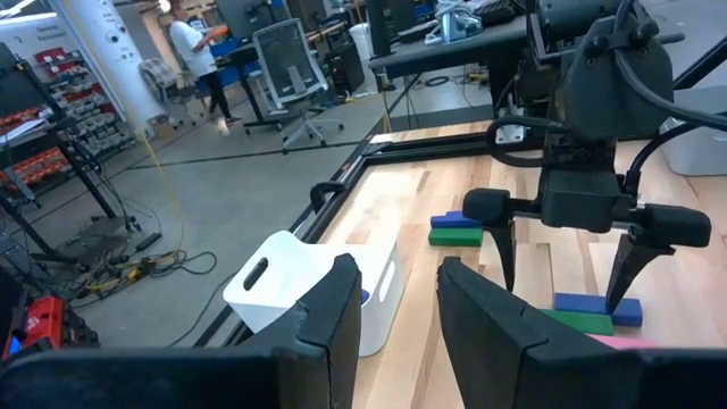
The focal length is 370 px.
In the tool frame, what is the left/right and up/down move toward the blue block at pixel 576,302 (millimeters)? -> 206 mm right, 166 mm down.
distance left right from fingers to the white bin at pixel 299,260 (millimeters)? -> 110 mm left.
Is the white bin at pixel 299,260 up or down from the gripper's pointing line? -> Down.
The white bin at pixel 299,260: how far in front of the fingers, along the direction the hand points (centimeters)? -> 38.3 cm.
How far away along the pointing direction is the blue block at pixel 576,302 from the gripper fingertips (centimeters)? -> 22.6 cm.
